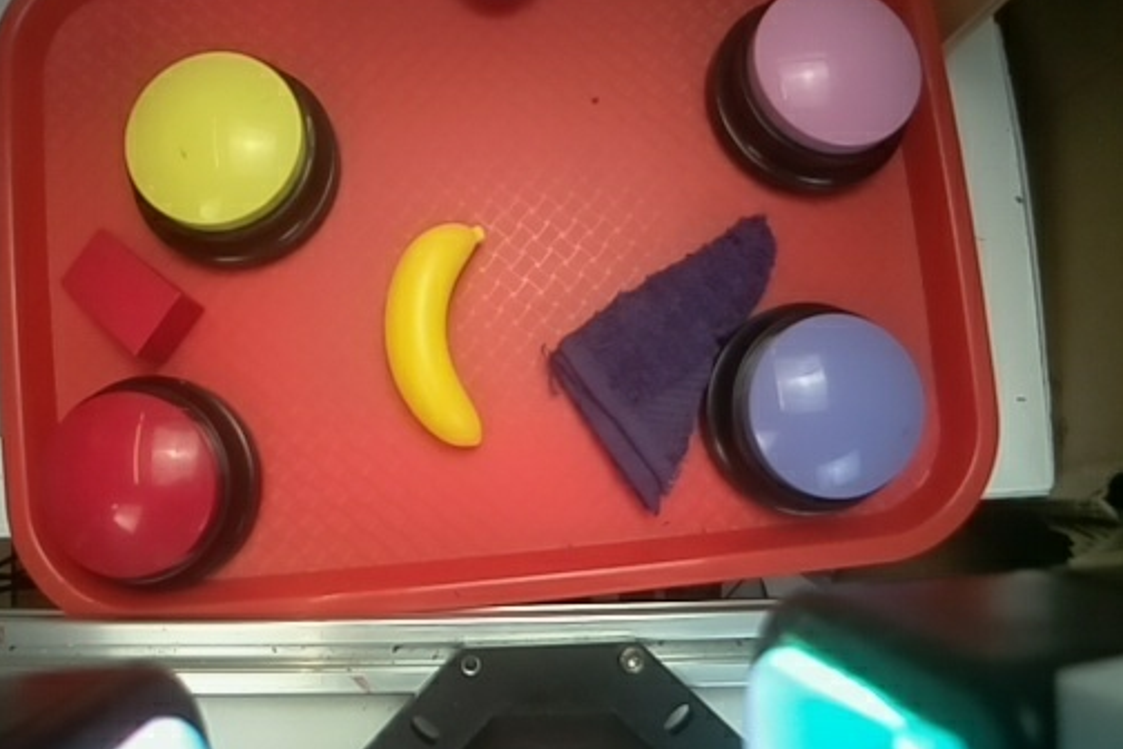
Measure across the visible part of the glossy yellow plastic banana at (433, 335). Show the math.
Actual size ≈ 8.0 cm
Opposite edges: (432, 435), (435, 228)
Apparent size = √((435 − 432)² + (435 − 228)²) = 207 px
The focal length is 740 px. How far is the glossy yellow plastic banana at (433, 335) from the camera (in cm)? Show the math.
Distance from the camera = focal length × actual size / apparent size = 740 × 8.0 / 207 = 28.6 cm
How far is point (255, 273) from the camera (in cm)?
29.6
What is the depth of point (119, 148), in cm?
29.5
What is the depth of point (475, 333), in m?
0.297
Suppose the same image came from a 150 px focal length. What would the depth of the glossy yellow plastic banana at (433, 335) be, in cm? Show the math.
Distance from the camera = focal length × actual size / apparent size = 150 × 8.0 / 207 = 5.8 cm
